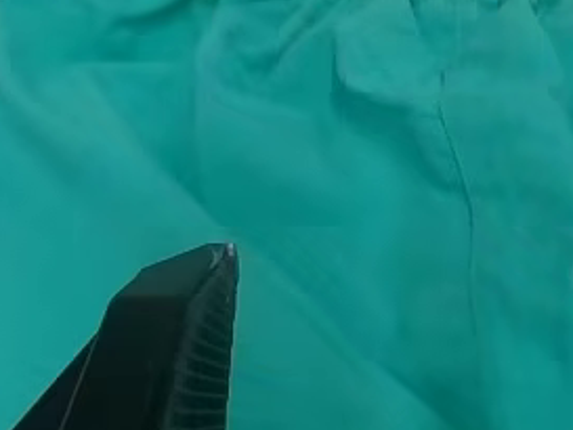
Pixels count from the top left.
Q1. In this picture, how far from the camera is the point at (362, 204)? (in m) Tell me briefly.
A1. Measured from the camera, the point at (362, 204) is 0.198 metres away.

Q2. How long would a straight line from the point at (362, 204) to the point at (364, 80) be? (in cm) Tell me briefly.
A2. The real-world distance between the point at (362, 204) and the point at (364, 80) is approximately 3.5 centimetres.

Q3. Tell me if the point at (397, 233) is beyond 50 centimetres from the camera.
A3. no

